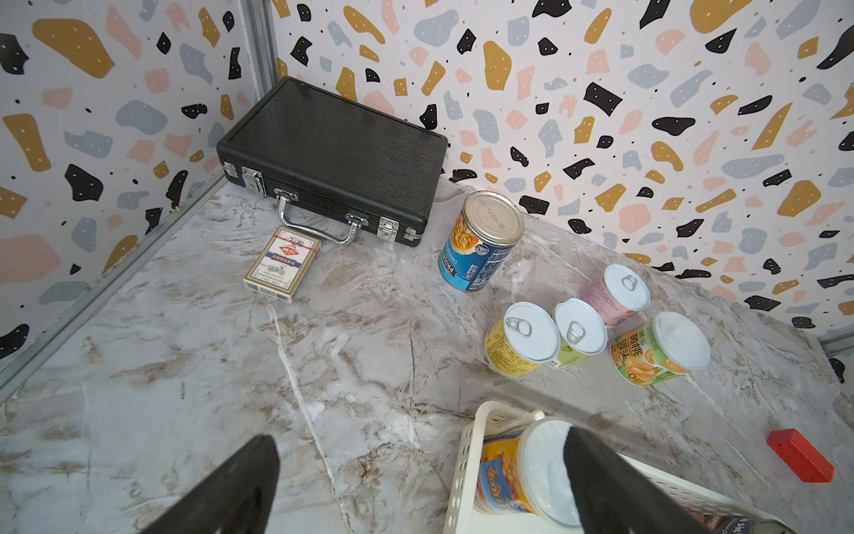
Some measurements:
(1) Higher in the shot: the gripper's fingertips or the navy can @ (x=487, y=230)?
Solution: the navy can @ (x=487, y=230)
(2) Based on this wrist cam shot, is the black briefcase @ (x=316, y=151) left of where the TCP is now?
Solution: yes
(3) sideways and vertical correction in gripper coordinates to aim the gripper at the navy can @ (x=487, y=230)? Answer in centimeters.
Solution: 8.1 centimeters to the right, 3.0 centimeters down
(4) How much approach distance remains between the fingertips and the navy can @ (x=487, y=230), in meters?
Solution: 0.289 meters
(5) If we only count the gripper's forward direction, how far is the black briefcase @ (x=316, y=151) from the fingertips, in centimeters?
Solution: 39.8 centimeters
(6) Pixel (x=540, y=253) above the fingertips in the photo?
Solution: yes
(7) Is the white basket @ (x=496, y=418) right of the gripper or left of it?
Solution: right
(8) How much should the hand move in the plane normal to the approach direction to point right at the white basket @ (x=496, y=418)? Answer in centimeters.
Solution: 7.3 centimeters to the right, 15.7 centimeters down
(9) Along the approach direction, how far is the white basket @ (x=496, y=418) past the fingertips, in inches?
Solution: 5.5 inches
